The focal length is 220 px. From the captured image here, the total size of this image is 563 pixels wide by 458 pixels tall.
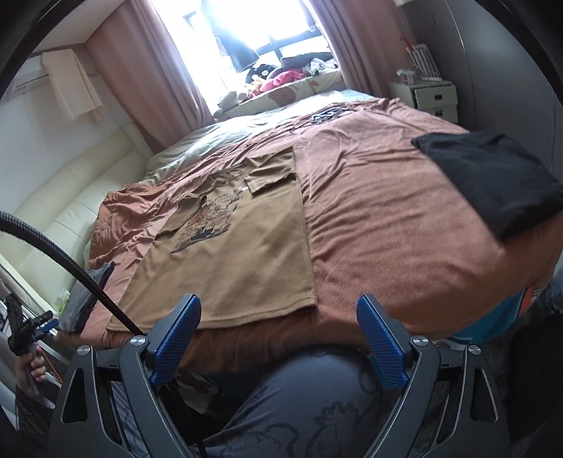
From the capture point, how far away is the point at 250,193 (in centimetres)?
65.7

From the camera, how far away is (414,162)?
1.296 feet

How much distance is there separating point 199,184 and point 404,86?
148.9 cm

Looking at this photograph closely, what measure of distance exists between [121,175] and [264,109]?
1.399 m

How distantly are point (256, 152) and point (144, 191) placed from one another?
87.3 cm

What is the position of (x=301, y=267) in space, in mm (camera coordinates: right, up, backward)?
(29, -43, -323)

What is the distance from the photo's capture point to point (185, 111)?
5.087 ft

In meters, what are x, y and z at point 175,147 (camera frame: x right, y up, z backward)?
(-0.979, 0.834, -1.734)

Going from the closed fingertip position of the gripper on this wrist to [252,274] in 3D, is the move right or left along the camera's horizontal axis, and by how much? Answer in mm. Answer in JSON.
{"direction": "left", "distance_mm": 48}

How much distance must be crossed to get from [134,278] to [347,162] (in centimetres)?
70.6

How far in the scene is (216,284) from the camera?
37.7 centimetres

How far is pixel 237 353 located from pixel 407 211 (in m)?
0.349

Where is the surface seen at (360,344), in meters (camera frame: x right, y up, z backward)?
(0.103, -0.138, -0.250)

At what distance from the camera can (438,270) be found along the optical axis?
8.75 inches

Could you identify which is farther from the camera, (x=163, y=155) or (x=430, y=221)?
(x=163, y=155)

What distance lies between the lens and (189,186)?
103.9cm

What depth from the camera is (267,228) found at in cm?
44.1

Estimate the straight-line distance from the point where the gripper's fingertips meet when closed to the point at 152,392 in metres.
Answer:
0.092

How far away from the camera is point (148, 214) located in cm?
103.6

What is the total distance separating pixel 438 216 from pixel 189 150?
1628mm

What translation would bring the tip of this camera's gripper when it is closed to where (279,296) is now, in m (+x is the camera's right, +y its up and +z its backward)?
(-0.005, -0.043, -0.170)

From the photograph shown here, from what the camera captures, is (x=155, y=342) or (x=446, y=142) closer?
(x=155, y=342)

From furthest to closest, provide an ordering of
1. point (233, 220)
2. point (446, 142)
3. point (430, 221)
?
point (233, 220) → point (446, 142) → point (430, 221)

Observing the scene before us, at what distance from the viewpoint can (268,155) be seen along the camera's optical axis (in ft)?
2.681

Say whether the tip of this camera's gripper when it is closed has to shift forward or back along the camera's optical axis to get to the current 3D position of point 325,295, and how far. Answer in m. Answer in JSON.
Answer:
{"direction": "forward", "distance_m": 0.144}

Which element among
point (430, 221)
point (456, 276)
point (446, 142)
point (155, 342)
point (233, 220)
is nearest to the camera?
point (155, 342)

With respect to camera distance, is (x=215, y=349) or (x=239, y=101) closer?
(x=215, y=349)
